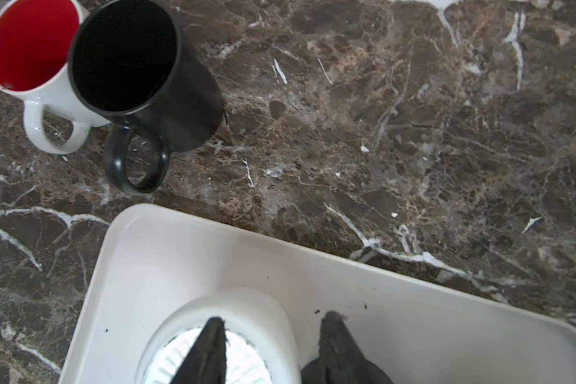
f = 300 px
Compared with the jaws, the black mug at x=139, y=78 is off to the left.
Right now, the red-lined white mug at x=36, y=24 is 30.3 centimeters from the gripper tips.
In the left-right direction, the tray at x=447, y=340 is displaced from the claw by 13.0 centimeters right.
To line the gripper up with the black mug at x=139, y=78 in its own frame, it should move 11.5 centimeters left and 3.2 centimeters up.
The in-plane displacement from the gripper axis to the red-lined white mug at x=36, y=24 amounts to 20.0 centimeters left and 7.2 centimeters up.
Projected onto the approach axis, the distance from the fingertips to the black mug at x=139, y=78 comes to 20.3 centimeters.
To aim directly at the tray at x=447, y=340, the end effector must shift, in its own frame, down.
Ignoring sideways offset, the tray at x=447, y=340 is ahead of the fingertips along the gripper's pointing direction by 7.8 centimeters.
